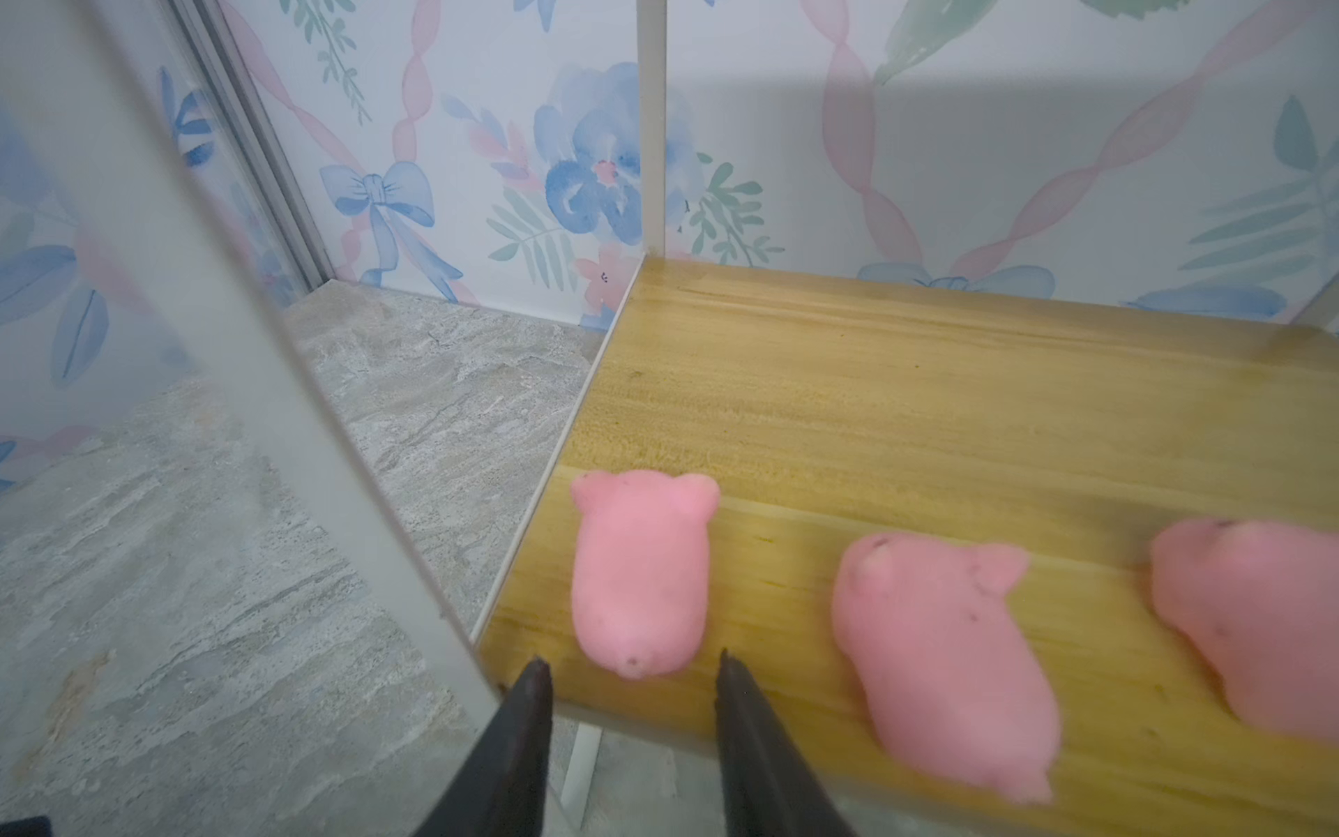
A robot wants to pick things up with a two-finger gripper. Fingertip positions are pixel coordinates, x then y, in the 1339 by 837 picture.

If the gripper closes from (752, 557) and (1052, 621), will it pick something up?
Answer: Yes

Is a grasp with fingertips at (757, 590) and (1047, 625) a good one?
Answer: Yes

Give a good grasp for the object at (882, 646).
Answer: [[730, 612], [1128, 732]]

